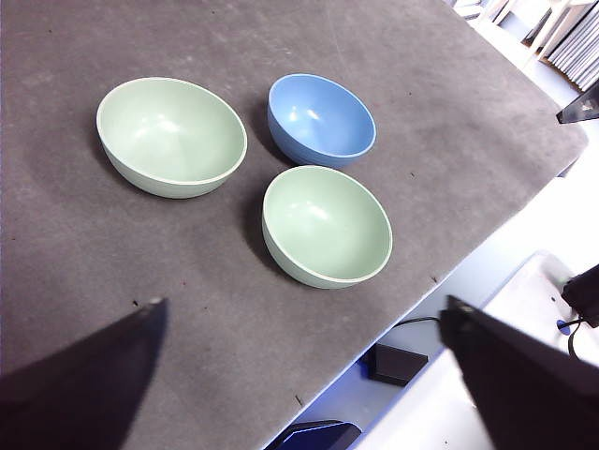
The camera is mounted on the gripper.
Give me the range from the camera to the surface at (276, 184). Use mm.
426
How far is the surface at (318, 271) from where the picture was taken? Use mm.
437
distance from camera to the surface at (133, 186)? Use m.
0.420
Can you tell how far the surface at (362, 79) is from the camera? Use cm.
68.4
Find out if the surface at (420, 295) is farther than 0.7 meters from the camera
nope
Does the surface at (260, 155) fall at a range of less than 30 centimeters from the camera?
nope
